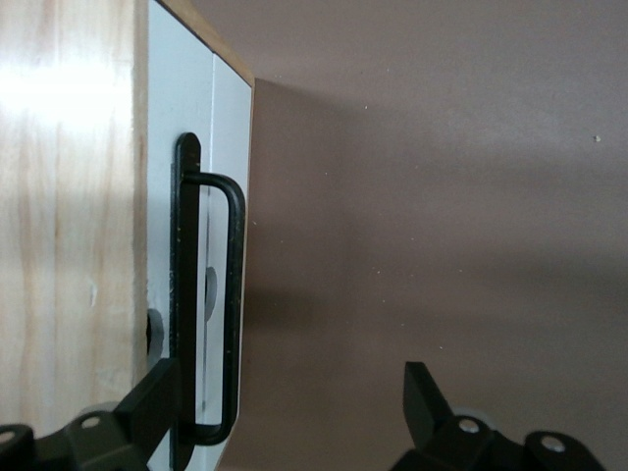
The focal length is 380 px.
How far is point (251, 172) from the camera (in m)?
0.367
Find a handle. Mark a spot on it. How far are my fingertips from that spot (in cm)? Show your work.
Where the fingertips would meet: at (293, 383), depth ≈ 16.4 cm
Handle: at (192, 434), depth ≈ 22.0 cm
Forward = object depth − fingertip depth = 22.0 − 16.4 = 5.6 cm
Right of the fingertips ≈ -6.2 cm
Down from the fingertips ≈ 5.1 cm
Distance = √(forward² + right² + down²) = √(5.6² + (-6.2)² + 5.1²) = 9.8 cm
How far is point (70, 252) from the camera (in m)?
0.165
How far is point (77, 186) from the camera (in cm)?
16.0
